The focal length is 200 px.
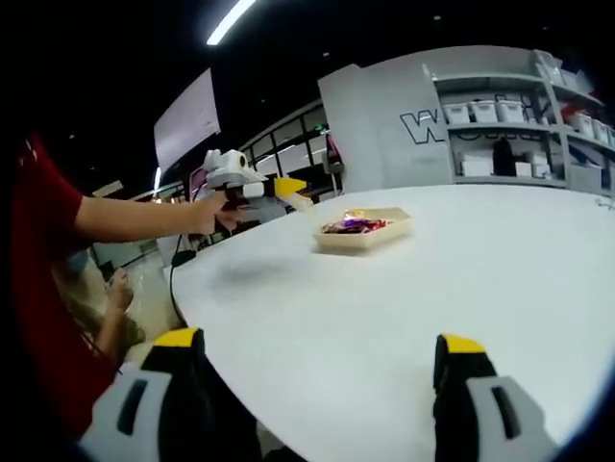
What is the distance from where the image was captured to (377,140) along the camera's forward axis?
236.0 cm

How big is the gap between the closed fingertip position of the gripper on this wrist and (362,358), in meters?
0.044

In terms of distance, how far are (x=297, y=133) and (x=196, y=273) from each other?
3.875 m

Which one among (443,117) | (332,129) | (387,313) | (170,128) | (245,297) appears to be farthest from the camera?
(332,129)

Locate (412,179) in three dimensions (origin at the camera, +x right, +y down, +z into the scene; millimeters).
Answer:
(1252, -816, 2338)

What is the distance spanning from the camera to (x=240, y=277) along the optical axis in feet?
1.138

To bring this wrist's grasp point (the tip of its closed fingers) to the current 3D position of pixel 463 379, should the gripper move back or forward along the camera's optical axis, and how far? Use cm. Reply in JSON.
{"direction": "back", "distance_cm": 7.7}

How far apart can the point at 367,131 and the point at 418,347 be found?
2.814 meters

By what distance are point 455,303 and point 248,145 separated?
208.18 inches

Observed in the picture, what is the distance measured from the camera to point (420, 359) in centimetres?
11.7

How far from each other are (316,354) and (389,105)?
2.894 metres

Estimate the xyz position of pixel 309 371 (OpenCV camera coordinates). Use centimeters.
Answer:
(-0.5, 10.1, 13.5)

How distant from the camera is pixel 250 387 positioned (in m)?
0.123

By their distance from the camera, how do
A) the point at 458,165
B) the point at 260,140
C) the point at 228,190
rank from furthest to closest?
the point at 260,140 → the point at 458,165 → the point at 228,190

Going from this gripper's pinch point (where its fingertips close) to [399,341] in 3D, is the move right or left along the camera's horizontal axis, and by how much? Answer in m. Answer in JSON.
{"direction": "right", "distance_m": 0.056}

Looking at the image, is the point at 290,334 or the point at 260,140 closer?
the point at 290,334

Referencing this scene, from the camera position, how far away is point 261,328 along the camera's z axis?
0.199 m

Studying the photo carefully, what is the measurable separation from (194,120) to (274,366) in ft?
3.145

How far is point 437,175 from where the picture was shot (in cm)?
213.8

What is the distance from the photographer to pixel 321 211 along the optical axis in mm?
849

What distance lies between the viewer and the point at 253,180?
13.26 inches

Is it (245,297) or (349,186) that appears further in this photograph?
(349,186)

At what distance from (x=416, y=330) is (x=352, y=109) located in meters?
2.946

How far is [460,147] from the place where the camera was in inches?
70.31

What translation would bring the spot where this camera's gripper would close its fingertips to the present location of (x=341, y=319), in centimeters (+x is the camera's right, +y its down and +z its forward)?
(1.3, 2.2, 6.3)

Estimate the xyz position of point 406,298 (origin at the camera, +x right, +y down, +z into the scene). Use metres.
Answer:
(0.095, 0.060, 0.192)

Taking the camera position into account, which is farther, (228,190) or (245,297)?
(228,190)
